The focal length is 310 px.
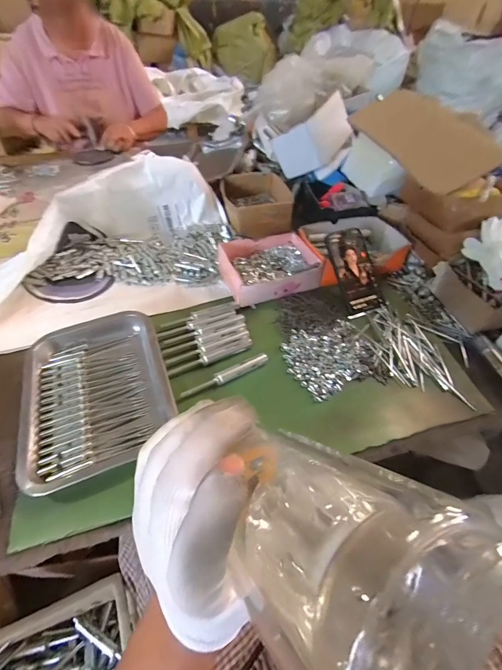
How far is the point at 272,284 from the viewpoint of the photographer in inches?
22.30

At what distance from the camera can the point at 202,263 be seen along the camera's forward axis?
65.2 centimetres

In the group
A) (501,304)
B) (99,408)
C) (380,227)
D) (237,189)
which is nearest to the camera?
(99,408)

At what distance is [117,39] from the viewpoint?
103.9 centimetres

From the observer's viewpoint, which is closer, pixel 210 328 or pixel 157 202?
pixel 210 328

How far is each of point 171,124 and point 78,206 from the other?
87.46 inches

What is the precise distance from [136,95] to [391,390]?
1.35m

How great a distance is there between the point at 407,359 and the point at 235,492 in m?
0.47

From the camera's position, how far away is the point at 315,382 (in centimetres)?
47.5

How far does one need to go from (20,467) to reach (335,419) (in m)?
0.40

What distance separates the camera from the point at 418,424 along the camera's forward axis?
0.44m

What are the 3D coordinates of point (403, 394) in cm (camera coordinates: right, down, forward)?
(23.2, 9.0, 46.9)

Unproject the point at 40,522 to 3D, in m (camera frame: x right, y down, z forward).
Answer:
(-0.244, 0.218, 0.358)

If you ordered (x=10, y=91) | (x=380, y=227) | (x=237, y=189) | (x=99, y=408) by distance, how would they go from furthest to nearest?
(x=10, y=91) → (x=237, y=189) → (x=380, y=227) → (x=99, y=408)

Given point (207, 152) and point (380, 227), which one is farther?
point (207, 152)

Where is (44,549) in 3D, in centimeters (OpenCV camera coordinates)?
(-23.2, 24.1, 34.8)

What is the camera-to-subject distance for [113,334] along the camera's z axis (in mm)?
541

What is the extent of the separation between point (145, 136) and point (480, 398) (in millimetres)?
1434

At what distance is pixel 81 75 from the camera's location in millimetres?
1035

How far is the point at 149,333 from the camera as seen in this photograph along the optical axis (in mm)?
494

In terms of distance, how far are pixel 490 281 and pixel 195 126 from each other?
2.60m

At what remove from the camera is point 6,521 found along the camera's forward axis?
359 mm

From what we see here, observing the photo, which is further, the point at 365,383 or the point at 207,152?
the point at 207,152
